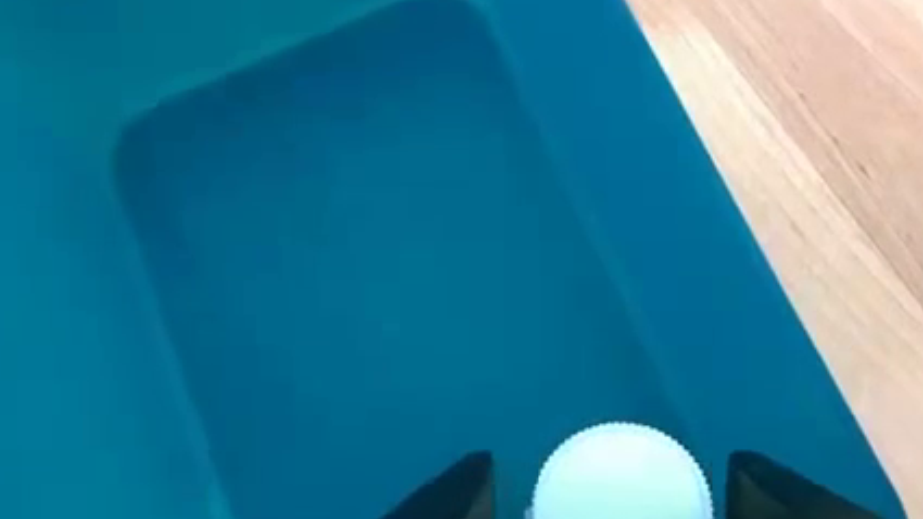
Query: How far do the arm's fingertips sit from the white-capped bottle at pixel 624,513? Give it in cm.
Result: ~1.1 cm
